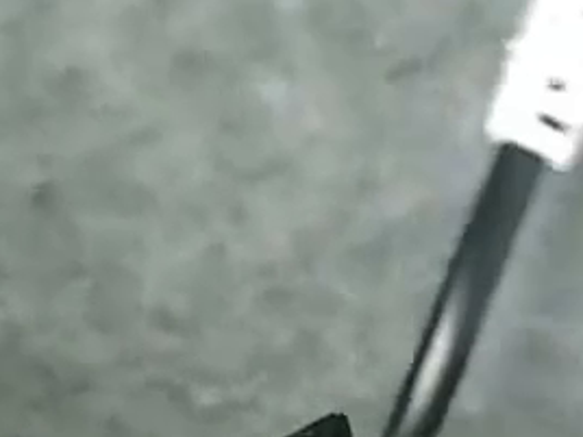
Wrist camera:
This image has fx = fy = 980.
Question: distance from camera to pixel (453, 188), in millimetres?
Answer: 123 mm

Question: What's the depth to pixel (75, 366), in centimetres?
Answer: 14.0 cm

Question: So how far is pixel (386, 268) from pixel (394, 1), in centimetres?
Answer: 3.4 cm

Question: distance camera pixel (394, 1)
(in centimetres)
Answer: 11.6 cm

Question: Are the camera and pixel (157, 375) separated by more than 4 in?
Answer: Yes

